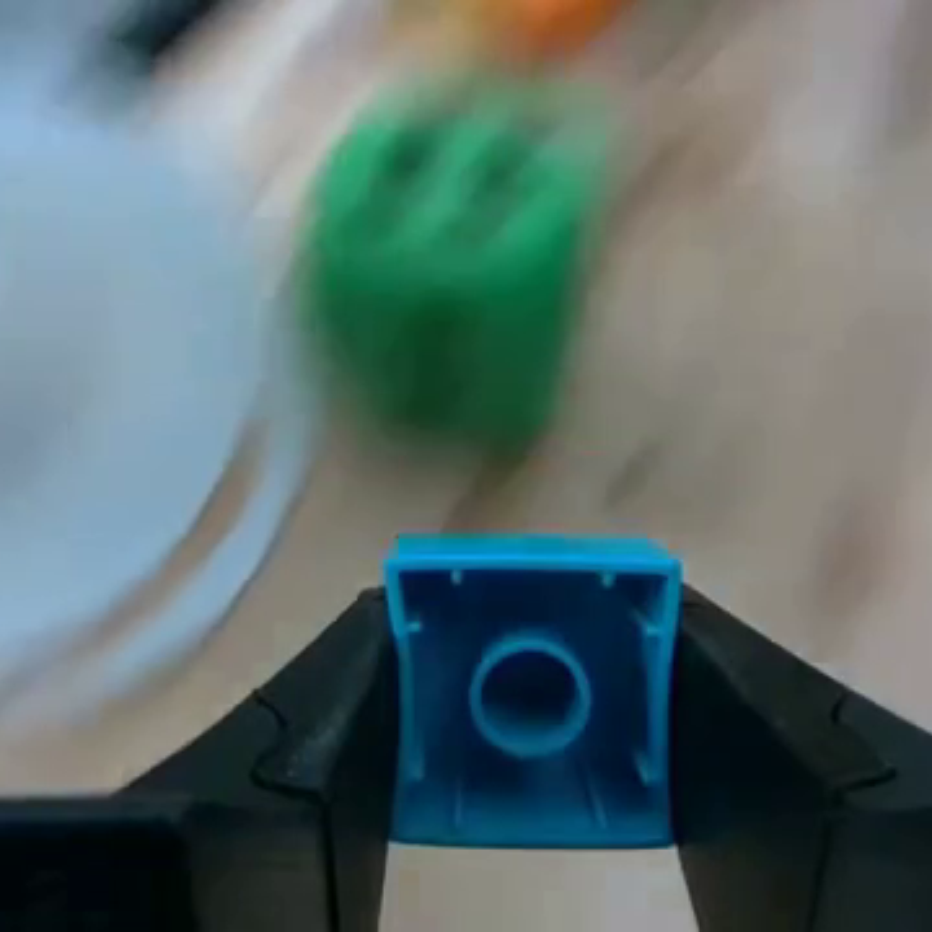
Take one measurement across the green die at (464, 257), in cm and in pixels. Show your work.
Actual size ≈ 7.5 cm
Edges: (310, 225), (583, 283)
Size in the image = √((583 − 310)² + (283 − 225)²) = 279 px
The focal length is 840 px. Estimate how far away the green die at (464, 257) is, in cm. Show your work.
Depth = focal length × actual size ÷ size in the image = 840 × 7.5 ÷ 279 = 22.6 cm
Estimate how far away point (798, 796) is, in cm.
6.4
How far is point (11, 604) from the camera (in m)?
0.250
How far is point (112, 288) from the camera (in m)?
0.314
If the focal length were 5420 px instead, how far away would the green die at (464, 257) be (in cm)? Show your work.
Depth = focal length × actual size ÷ size in the image = 5420 × 7.5 ÷ 279 = 145.7 cm
